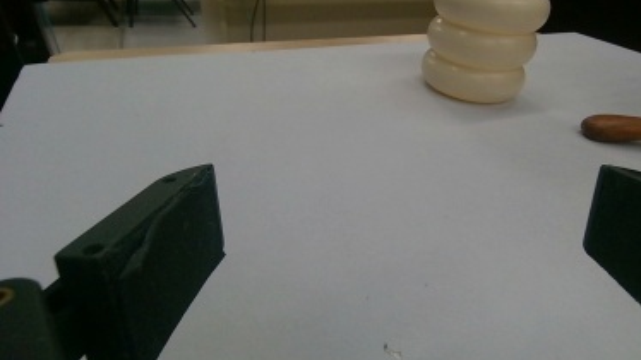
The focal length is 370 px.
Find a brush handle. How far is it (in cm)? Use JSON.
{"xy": [607, 127], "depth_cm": 30.5}
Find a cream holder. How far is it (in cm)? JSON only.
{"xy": [492, 11], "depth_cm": 30.8}
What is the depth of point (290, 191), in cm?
21.6
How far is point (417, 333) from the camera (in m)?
0.149
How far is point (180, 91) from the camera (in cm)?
31.0
